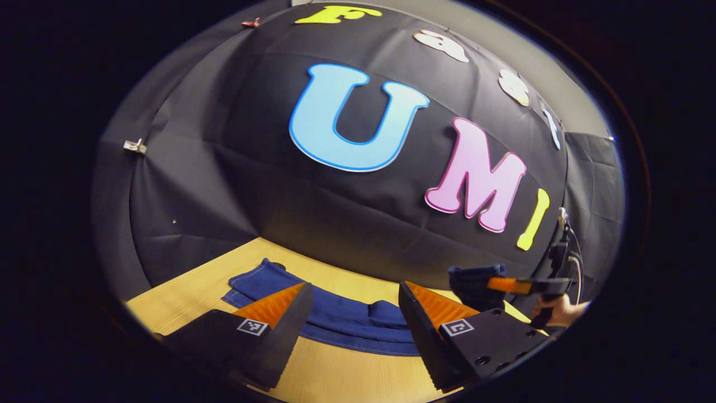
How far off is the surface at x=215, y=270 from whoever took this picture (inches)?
11.6 in
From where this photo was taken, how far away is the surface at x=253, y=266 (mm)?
384 mm
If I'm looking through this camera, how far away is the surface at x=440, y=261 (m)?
0.490 m
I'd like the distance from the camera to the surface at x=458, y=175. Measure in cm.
40.3 cm
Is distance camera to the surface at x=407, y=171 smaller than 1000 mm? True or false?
True
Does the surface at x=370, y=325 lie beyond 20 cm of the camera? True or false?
True
